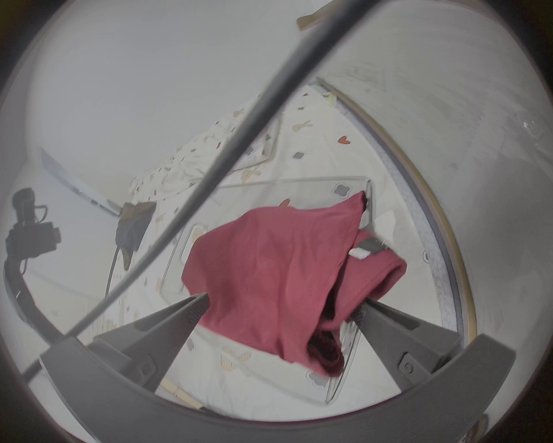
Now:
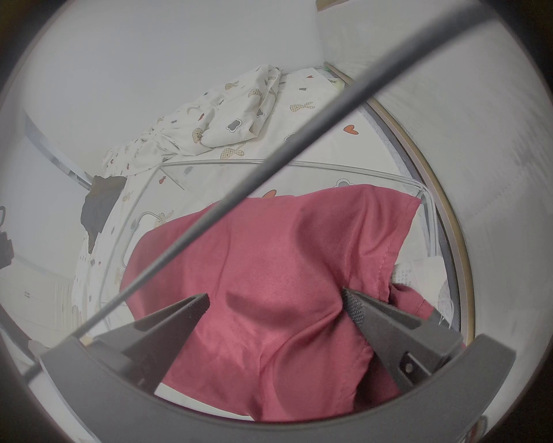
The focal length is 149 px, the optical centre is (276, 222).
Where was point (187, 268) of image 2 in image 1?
[233, 255]
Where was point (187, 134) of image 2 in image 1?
[208, 161]
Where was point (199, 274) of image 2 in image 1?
[242, 257]
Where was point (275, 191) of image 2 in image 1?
[288, 200]
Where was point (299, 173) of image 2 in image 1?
[305, 187]
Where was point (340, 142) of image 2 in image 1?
[336, 153]
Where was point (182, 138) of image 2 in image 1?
[205, 165]
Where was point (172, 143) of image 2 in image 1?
[197, 170]
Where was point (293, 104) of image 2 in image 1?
[294, 125]
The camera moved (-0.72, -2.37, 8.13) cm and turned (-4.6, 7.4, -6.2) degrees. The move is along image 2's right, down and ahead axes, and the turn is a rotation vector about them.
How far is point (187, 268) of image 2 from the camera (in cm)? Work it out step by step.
Same point in image 1: (233, 255)
Lens distortion: too large to triangulate
Estimated depth ≈ 14.1 cm
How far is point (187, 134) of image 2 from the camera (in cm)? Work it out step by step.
Same point in image 1: (208, 161)
Lens distortion: too large to triangulate
Estimated depth ≈ 42.3 cm
